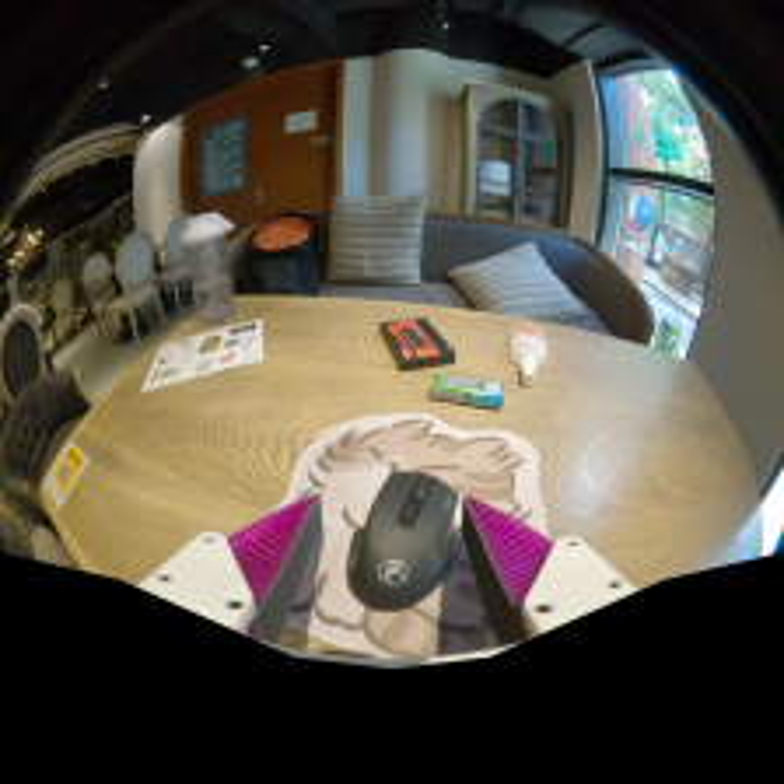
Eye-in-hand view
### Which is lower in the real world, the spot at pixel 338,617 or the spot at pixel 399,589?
The spot at pixel 338,617 is lower.

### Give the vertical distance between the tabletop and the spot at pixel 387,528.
Its height is 3.8 centimeters.

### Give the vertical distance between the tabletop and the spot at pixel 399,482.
Its height is 3.5 centimeters.

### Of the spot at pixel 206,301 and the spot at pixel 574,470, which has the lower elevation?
The spot at pixel 574,470 is lower.

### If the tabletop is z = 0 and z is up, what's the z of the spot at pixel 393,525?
Its height is 3.9 centimeters.

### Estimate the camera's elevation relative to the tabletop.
The camera is at 23.0 centimeters.

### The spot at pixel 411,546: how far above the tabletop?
It's 3.7 centimeters up.

